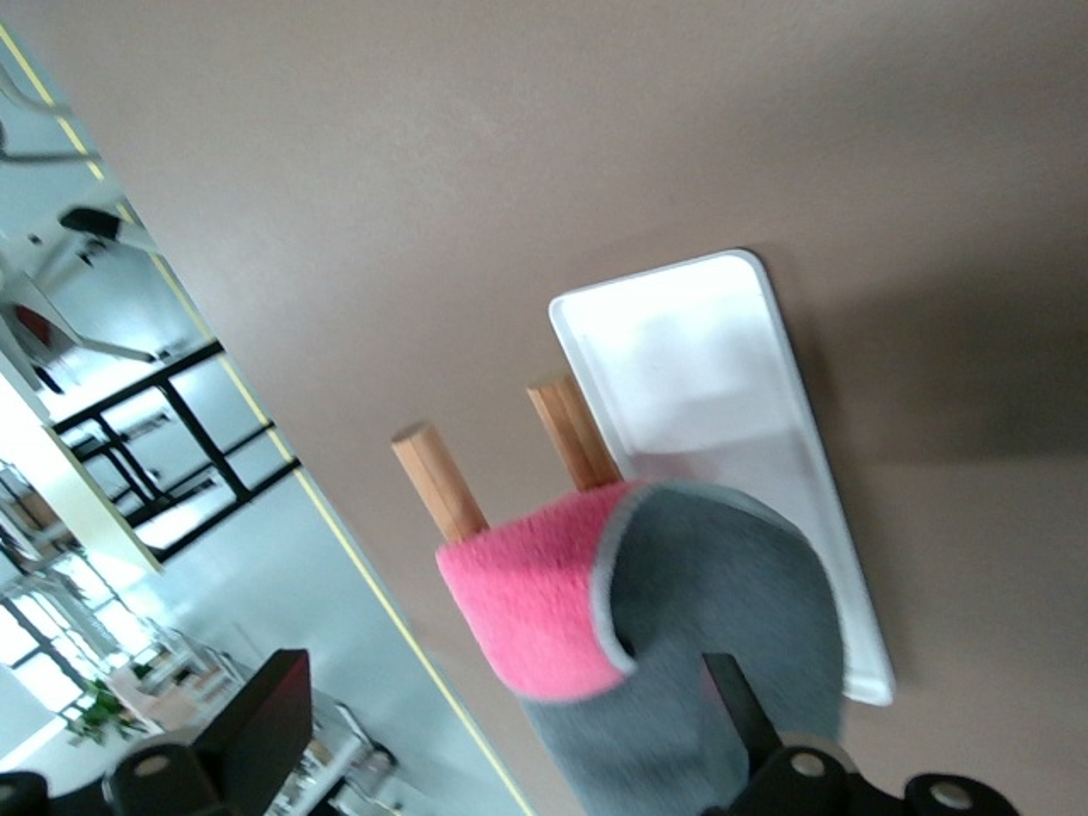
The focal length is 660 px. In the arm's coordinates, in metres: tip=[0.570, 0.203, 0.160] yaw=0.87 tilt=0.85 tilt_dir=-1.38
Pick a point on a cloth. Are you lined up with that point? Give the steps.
Cloth: pixel (682, 623)
Spot straight below the gripper: (579, 574)
Offset right in the image ~ 0.025 m
Offset up in the image ~ -0.034 m
Image right, in the arm's axes = (cos(yaw), sin(yaw)) = (cos(0.87), sin(0.87)) = (0.645, 0.764)
Image up, in the arm's axes = (-sin(yaw), cos(yaw)) = (-0.764, 0.645)
Move = offset right * image right + offset up * image up = 0.025 * (0.645, 0.764) + (-0.034) * (-0.764, 0.645) = (0.042, -0.003) m
New position = tip + move = (0.570, 0.203) + (0.042, -0.003) = (0.612, 0.200) m
Length of the move = sqrt(0.042**2 + (-0.003)**2) = 0.042 m
Lined up (within 0.02 m)? 0.042 >= 0.02, so no
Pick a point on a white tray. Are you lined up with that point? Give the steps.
White tray: pixel (682, 364)
Spot straight below the gripper: (579, 574)
Offset right in the image ~ -0.025 m, after correcting for the viewing angle (in raw pixels, the point is right of the landing spot)
Offset up in the image ~ -0.011 m, after correcting for the viewing angle (in raw pixels, the point is above the landing spot)
Image right, in the arm's axes = (cos(yaw), sin(yaw)) = (cos(0.87), sin(0.87)) = (0.645, 0.764)
Image up, in the arm's axes = (-sin(yaw), cos(yaw)) = (-0.764, 0.645)
Move = offset right * image right + offset up * image up = -0.025 * (0.645, 0.764) + (-0.011) * (-0.764, 0.645) = (-0.008, -0.026) m
New position = tip + move = (0.570, 0.203) + (-0.008, -0.026) = (0.562, 0.177) m
Length of the move = sqrt((-0.008)**2 + (-0.026)**2) = 0.027 m
Lined up (within 0.02 m)? 0.027 >= 0.02, so no
